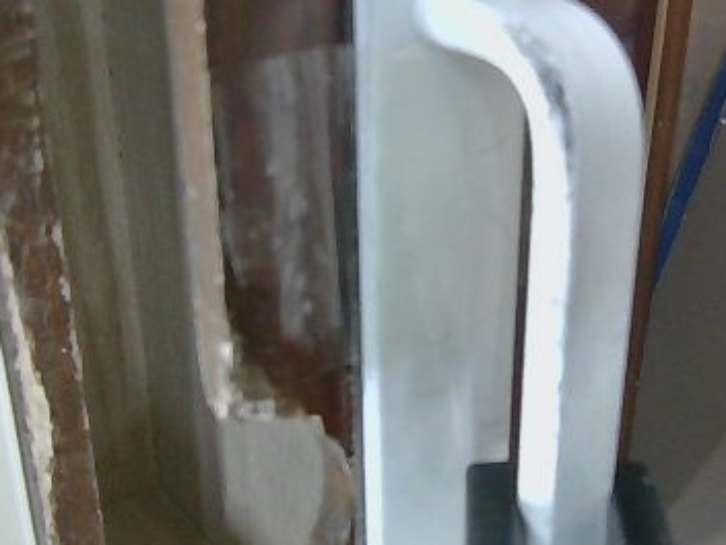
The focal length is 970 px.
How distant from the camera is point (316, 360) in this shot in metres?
0.14

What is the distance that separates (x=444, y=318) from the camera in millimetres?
145

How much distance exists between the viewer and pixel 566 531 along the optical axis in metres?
0.13

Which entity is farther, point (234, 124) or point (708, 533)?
point (708, 533)

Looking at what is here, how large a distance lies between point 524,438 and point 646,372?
227 millimetres

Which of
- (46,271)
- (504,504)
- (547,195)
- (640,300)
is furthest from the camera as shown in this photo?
(640,300)

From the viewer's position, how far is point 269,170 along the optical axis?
128 millimetres

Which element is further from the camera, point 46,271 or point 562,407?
point 46,271

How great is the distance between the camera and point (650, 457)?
1.152ft

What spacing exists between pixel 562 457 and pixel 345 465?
4.0cm

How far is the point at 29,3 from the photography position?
0.19m

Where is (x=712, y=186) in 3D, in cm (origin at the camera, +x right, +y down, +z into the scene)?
(11.1, -2.7, 29.6)

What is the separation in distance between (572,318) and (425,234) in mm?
28

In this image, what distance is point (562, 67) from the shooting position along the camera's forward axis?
0.11 metres

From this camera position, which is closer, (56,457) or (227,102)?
(227,102)

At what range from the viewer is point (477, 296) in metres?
0.15

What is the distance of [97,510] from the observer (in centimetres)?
23.8

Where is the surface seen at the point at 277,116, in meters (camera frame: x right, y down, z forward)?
(-0.011, -0.020, 0.126)

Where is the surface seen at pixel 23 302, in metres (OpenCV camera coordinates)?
(-0.069, 0.006, 0.210)

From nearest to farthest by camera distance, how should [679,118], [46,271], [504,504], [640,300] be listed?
[504,504], [46,271], [679,118], [640,300]

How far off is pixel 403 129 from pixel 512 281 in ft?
0.11

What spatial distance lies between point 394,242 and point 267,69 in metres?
0.03

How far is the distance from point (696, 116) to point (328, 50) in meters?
0.20
